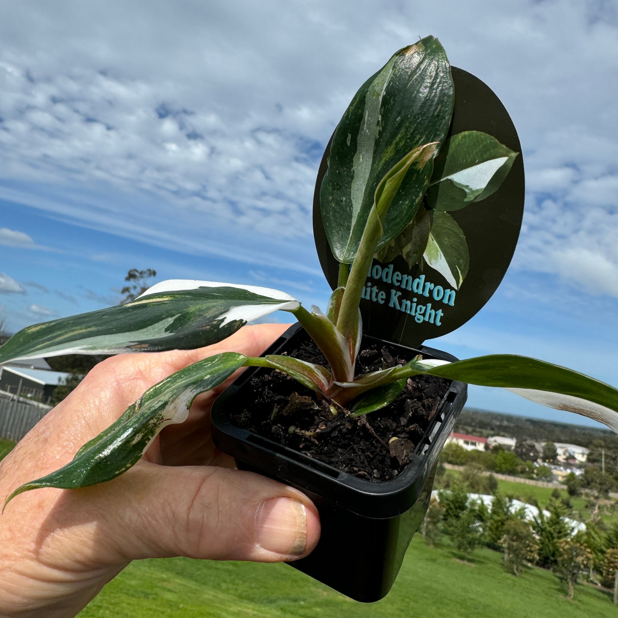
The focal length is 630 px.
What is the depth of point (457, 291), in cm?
24.8
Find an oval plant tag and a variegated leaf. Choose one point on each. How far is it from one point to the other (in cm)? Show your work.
Oval plant tag: pixel (447, 227), depth ≈ 24.7 cm
Variegated leaf: pixel (138, 426), depth ≈ 17.8 cm
Difference in the image plane ≈ 12.1 cm
Depth difference = 24.7 - 17.8 = 6.9 cm
Total distance = sqrt(difference in the image plane^2 + depth difference^2) = sqrt(12.1^2 + 6.9^2) = 13.9 cm
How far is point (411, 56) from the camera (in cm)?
23.9
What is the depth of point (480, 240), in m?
0.24
